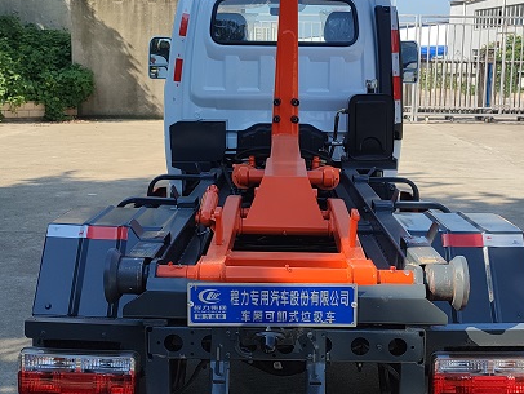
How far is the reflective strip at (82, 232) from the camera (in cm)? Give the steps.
Edge pixels: (46, 230), (127, 233)
Real size ≈ 30.4 cm
Size in the image = sqrt((127 - 46)^2 + (233 - 230)^2) = 81 px
Focal length ≈ 580 px
Distance = focal length * real size / size in the image = 580 * 30.4 / 81 = 217.7 cm
